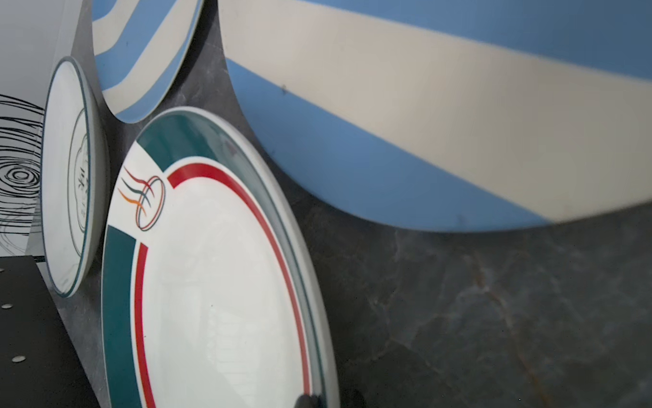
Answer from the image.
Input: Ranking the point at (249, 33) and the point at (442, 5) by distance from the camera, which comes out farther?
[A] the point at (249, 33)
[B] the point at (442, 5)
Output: A
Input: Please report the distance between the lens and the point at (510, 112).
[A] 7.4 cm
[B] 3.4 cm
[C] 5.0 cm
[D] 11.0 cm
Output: A
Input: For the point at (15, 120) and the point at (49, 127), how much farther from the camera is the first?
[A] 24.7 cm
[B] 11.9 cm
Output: B
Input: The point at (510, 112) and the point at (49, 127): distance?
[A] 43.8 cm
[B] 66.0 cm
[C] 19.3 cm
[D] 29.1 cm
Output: A
